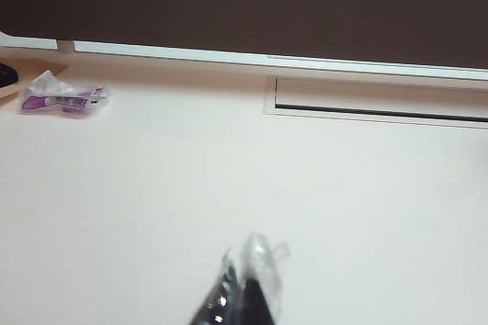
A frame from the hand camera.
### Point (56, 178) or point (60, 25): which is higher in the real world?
point (60, 25)

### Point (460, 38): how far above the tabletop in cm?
approx. 6.6 cm

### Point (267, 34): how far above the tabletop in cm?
approx. 5.4 cm

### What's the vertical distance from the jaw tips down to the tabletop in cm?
approx. 15.9 cm

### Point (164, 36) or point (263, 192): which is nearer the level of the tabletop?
point (263, 192)

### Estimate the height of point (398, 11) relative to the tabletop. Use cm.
approx. 10.0 cm

